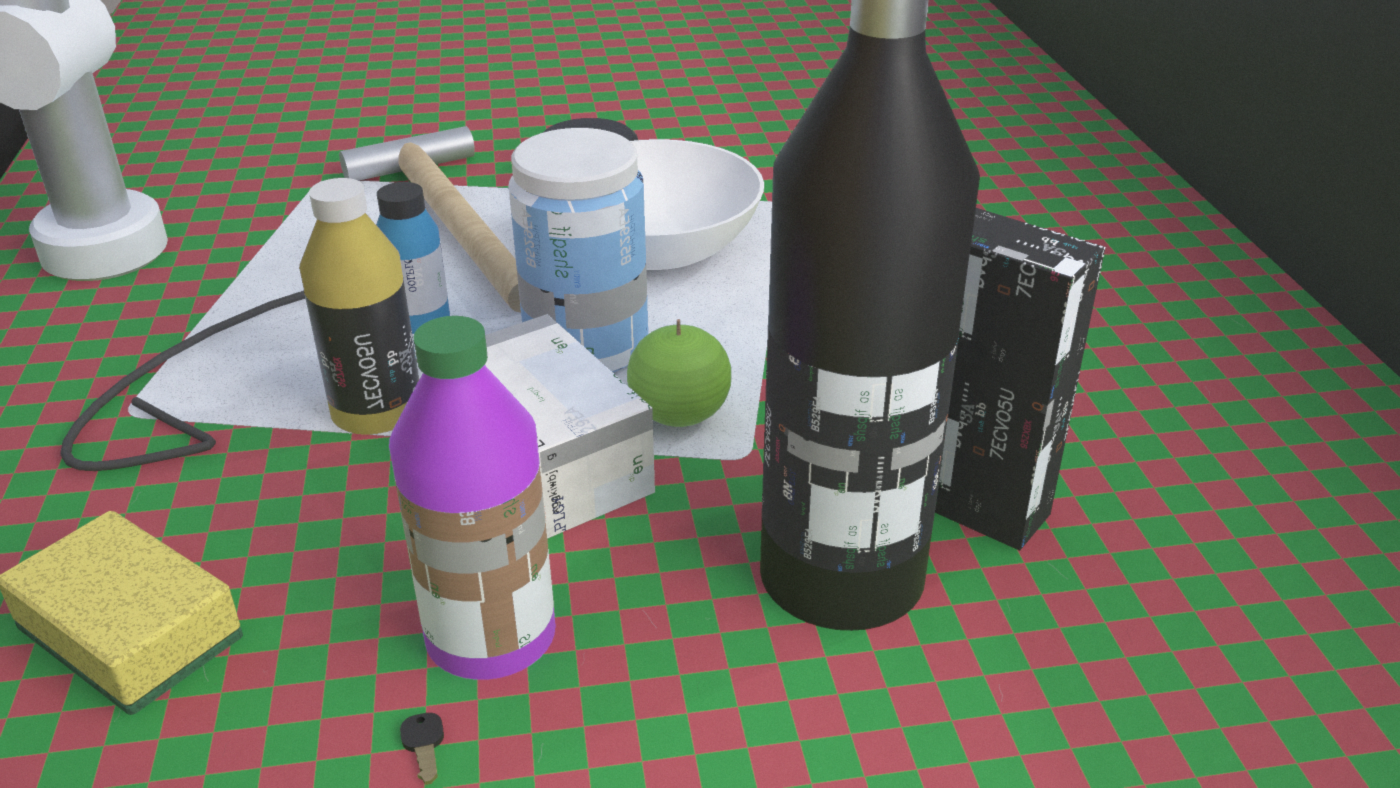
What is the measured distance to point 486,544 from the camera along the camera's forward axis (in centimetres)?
56.4

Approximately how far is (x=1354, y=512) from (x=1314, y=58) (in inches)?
13.69

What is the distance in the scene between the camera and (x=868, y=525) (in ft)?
1.960

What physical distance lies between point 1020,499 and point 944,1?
0.937 m

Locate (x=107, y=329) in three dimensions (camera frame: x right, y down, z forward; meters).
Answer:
(-0.411, -0.045, 0.874)

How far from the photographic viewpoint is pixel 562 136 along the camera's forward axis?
31.09 inches

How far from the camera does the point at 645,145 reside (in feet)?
3.292

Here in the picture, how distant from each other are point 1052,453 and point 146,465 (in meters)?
0.522

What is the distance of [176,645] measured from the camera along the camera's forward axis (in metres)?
0.600

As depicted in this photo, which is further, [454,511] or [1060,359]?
[1060,359]

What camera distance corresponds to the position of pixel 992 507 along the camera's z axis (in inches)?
26.87

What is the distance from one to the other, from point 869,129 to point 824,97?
0.027 meters

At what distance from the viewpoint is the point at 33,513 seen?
2.343ft

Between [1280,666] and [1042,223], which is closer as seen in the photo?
[1280,666]

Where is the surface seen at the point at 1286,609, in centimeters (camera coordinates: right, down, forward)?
(30.2, 11.1, 64.9)

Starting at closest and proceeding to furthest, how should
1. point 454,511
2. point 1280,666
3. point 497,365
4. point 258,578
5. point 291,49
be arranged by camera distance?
1. point 454,511
2. point 1280,666
3. point 258,578
4. point 497,365
5. point 291,49

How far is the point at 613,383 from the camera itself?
2.328ft

